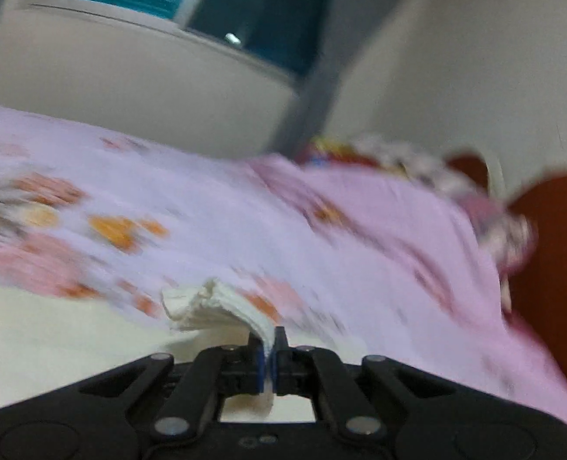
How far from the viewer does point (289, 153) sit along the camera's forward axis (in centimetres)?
160.0

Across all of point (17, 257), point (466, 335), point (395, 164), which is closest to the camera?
point (17, 257)

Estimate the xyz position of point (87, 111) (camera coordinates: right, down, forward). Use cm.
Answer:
(-90.7, -58.0, 124.6)

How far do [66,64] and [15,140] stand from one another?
1.01 m

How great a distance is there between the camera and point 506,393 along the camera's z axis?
41.1 cm

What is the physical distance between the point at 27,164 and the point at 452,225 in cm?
82.8

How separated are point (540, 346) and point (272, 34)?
5.744 feet

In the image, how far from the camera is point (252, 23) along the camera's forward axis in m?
1.41

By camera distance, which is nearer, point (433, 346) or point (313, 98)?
point (433, 346)

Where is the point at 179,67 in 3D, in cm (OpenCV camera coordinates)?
(-48.2, -78.4, 135.0)

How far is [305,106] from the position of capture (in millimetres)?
1555

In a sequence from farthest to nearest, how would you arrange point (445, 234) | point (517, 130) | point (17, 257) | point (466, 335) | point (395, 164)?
point (517, 130)
point (395, 164)
point (445, 234)
point (466, 335)
point (17, 257)

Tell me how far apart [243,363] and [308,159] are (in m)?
0.85

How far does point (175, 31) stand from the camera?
126.9cm

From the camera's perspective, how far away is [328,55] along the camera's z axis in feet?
4.86

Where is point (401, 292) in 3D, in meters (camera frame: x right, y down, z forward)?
(0.216, 0.110, 0.552)

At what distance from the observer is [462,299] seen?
60.8cm

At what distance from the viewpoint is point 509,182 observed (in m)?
0.95

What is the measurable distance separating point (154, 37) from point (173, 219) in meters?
1.28

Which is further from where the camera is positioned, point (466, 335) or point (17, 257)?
point (466, 335)

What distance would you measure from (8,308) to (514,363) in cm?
84.8

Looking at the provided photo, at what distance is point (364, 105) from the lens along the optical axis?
68.94 inches

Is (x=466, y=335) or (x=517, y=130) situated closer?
(x=466, y=335)
